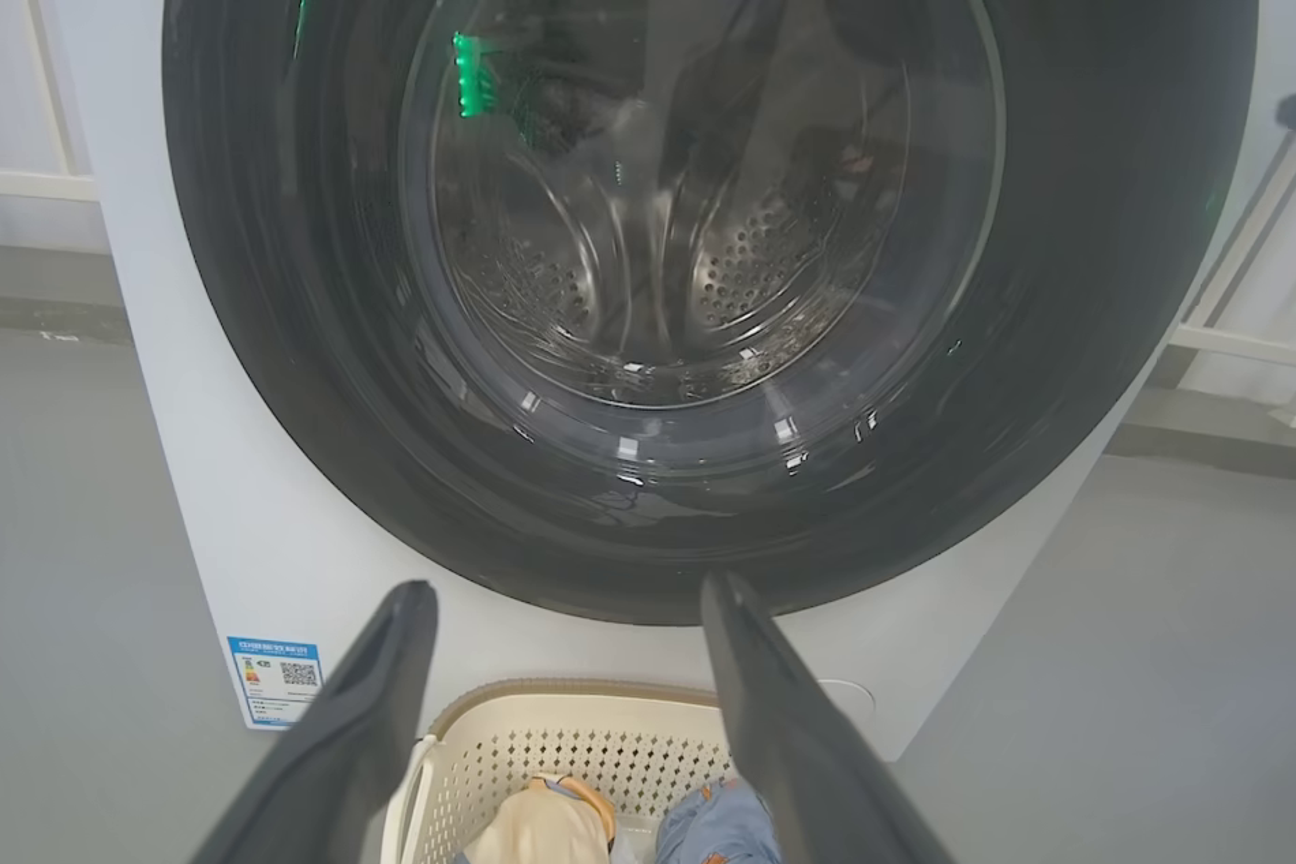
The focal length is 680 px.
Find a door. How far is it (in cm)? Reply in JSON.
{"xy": [303, 343], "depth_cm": 33.2}
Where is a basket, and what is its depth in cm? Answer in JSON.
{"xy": [562, 743], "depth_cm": 51.2}
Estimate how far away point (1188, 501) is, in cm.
112.1
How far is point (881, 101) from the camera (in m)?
0.32
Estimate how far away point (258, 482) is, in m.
0.41
